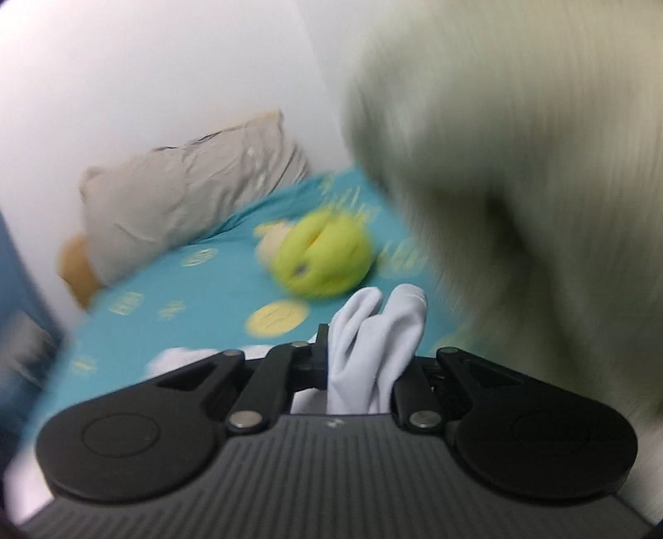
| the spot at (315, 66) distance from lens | 102.7 centimetres. |
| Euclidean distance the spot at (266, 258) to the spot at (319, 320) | 18.8 centimetres. |
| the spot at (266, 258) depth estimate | 49.3 centimetres. |
